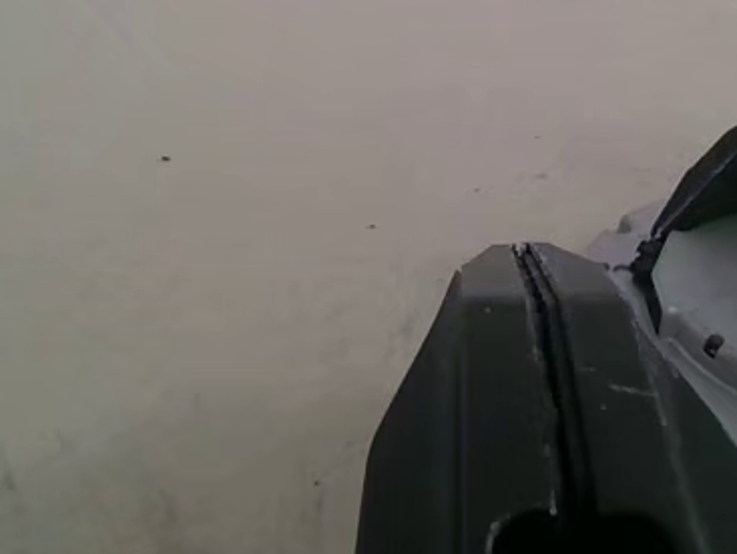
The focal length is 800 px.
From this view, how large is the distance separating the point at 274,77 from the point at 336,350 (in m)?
0.180

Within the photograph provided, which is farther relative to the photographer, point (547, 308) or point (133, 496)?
point (133, 496)

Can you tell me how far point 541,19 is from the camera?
411mm

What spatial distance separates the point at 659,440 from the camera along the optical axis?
0.062 m

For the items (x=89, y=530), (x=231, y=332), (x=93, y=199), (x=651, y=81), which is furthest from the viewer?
(x=651, y=81)

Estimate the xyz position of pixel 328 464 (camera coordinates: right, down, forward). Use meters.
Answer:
(-0.009, 0.044, 0.193)

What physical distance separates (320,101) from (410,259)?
11.7 centimetres

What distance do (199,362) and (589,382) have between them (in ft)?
0.554

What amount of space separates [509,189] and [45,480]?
17.1 centimetres

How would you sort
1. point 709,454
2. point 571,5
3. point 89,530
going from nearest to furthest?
point 709,454
point 89,530
point 571,5

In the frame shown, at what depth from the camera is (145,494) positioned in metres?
0.190

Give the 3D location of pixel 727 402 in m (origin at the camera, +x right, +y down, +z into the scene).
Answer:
(0.071, 0.025, 0.154)

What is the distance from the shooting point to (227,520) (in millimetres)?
184

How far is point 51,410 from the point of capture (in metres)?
0.211

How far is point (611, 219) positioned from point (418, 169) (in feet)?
0.241

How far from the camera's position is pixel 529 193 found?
27.9cm

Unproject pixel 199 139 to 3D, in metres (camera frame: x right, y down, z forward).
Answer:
(-0.066, -0.055, 0.316)

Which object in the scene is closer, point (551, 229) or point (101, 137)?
point (551, 229)

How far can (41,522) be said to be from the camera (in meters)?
0.186

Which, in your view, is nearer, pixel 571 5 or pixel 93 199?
pixel 93 199

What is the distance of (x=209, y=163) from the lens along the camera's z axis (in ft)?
0.991

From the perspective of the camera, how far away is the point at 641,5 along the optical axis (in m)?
0.427
